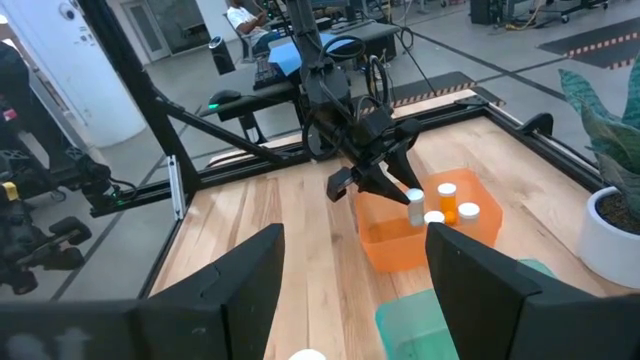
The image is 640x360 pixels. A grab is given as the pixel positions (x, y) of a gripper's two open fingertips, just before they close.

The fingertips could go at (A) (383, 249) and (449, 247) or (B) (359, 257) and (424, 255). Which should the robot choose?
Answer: B

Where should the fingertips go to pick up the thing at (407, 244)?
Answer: [[360, 258], [424, 254]]

